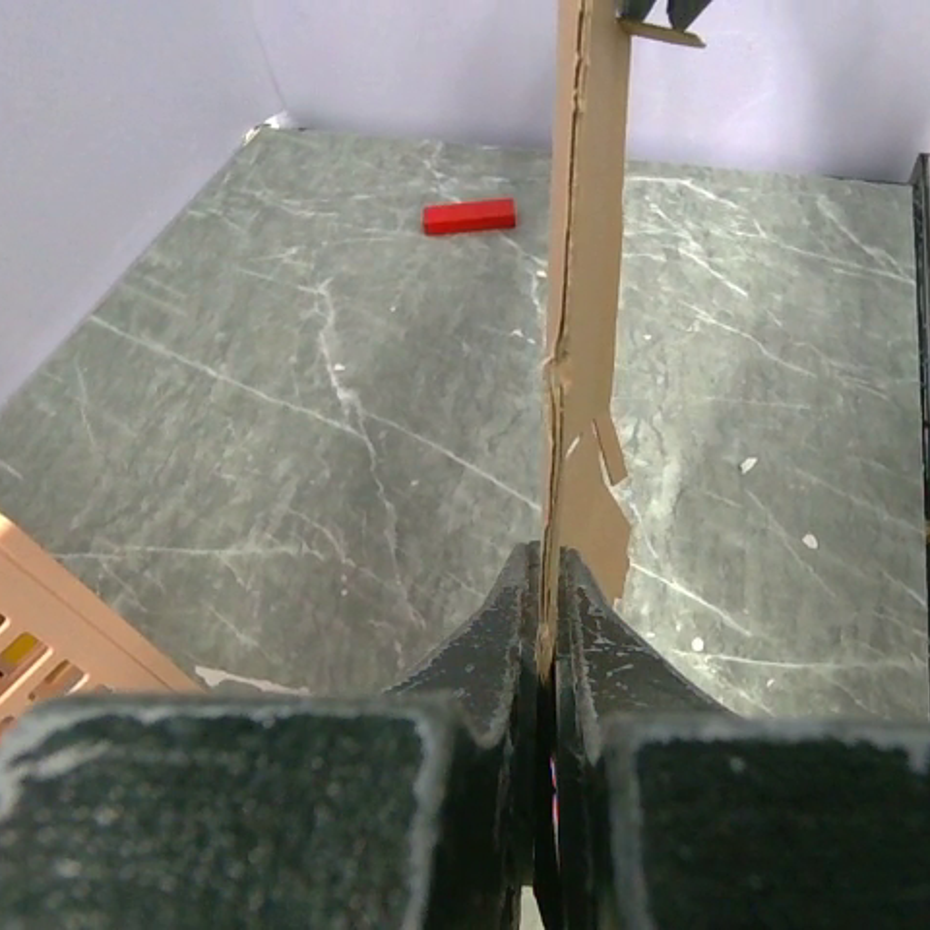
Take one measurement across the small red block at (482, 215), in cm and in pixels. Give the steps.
Physical size ≈ 8.7 cm
Edge pixels: (422, 221), (515, 212)
Size in pixels = sqrt((515 - 422)^2 + (221 - 212)^2) = 93 px
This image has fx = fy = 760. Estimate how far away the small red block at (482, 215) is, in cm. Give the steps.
Distance from the camera = focal length * physical size / size in pixels = 760 * 8.7 / 93 = 71.1 cm
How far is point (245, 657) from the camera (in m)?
0.47
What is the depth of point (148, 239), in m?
0.73
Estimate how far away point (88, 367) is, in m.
0.63
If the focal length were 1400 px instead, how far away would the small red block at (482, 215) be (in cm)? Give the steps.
Distance from the camera = focal length * physical size / size in pixels = 1400 * 8.7 / 93 = 131.0 cm
